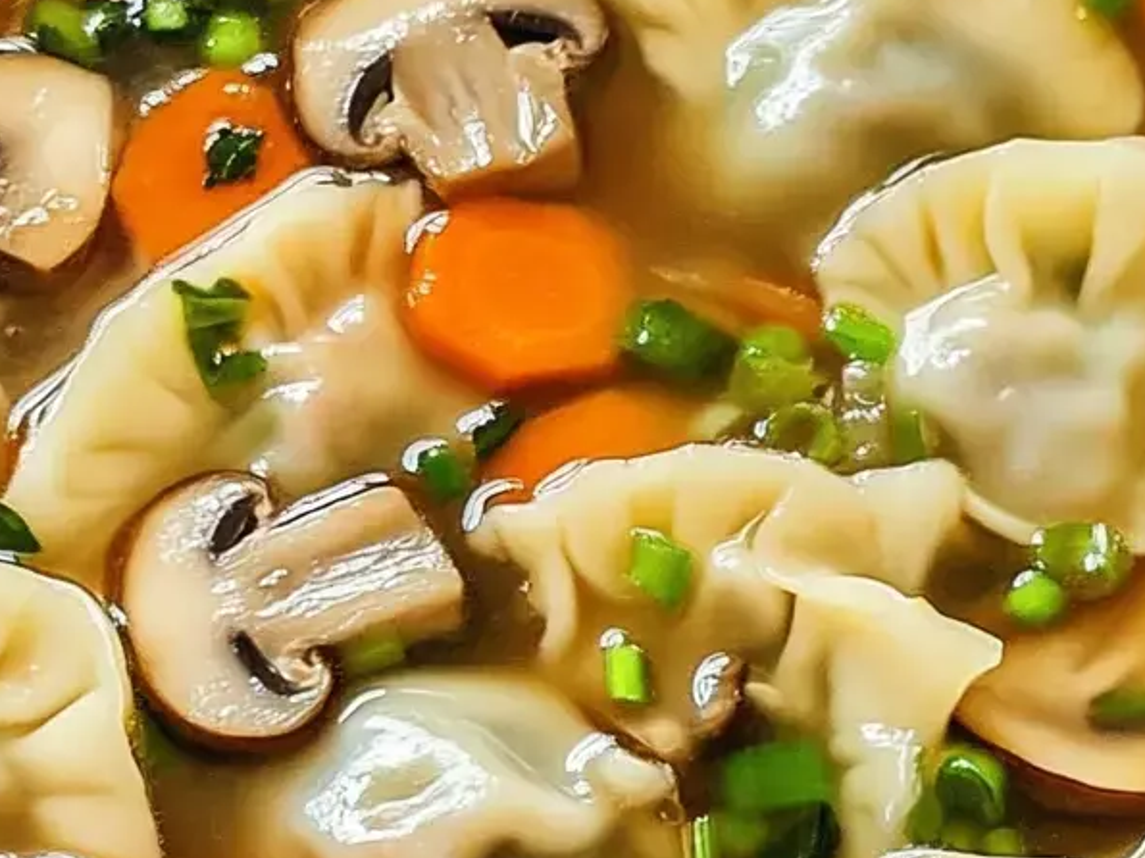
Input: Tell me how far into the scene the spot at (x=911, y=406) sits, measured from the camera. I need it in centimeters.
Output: approx. 54.2 cm
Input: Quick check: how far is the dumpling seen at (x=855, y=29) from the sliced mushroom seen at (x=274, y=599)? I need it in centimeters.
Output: approx. 12.8 cm
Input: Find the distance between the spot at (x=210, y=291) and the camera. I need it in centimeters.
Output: approx. 54.0 cm
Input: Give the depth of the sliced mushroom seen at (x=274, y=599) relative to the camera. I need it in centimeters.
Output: approx. 51.6 cm
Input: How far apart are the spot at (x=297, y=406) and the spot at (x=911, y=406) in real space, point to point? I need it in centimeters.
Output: approx. 8.4 cm
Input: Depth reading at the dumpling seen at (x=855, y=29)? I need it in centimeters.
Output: approx. 57.5 cm
